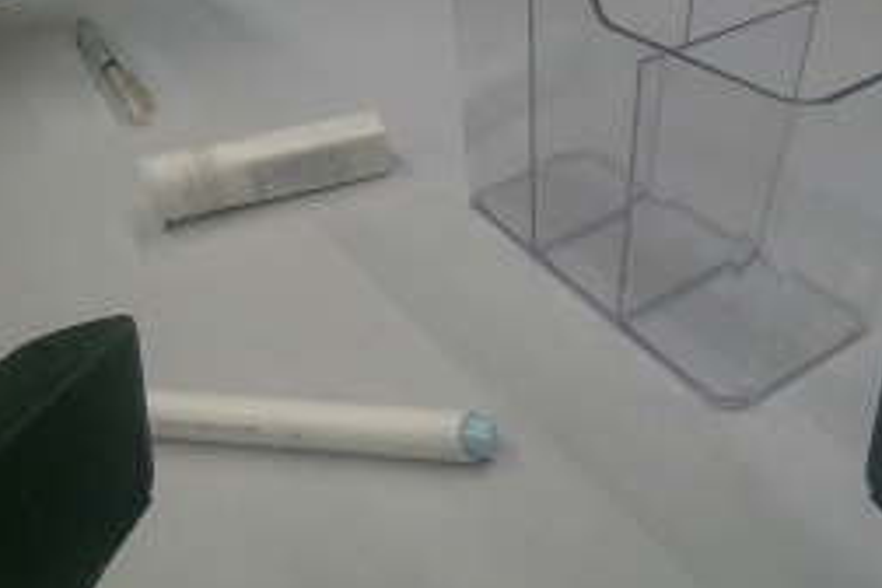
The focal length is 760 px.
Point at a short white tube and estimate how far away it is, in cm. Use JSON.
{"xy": [281, 162], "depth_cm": 27.7}
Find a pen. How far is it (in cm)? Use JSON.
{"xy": [211, 418], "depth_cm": 19.4}
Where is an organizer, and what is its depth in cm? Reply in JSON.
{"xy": [722, 36], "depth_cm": 17.7}
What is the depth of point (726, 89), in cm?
14.8
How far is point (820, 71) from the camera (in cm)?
19.9
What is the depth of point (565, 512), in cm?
17.5
